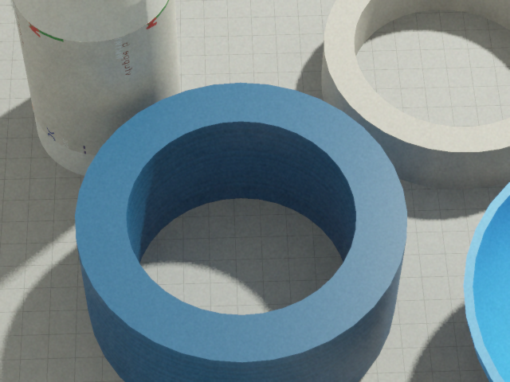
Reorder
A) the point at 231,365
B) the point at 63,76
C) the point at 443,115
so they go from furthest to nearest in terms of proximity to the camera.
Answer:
the point at 443,115 → the point at 63,76 → the point at 231,365

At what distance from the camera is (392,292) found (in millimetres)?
510

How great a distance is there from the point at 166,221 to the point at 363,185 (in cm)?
8.3

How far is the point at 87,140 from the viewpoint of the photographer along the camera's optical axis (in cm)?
55.9

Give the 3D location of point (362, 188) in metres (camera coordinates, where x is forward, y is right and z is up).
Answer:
(0.518, 0.036, 0.001)

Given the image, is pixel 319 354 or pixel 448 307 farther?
pixel 448 307

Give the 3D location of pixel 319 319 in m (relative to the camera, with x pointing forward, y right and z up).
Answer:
(0.491, 0.020, -0.041)

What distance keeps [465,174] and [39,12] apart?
0.552ft

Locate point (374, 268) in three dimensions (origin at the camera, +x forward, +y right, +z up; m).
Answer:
(0.501, 0.038, -0.025)

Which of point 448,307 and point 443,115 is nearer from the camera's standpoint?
point 448,307

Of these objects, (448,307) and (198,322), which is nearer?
(198,322)

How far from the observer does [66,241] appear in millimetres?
563

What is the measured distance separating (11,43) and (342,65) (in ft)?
0.440

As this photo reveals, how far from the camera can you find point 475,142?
1.833ft

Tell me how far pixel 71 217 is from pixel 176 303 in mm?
90

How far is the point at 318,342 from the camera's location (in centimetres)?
48.6

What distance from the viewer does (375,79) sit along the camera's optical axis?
0.605m

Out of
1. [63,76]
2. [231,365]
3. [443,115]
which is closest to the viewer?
[231,365]

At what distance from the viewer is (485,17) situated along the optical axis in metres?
0.622

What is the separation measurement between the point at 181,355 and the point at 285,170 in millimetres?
95

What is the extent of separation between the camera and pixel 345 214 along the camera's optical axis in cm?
53.6

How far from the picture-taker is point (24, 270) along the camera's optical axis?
0.556m
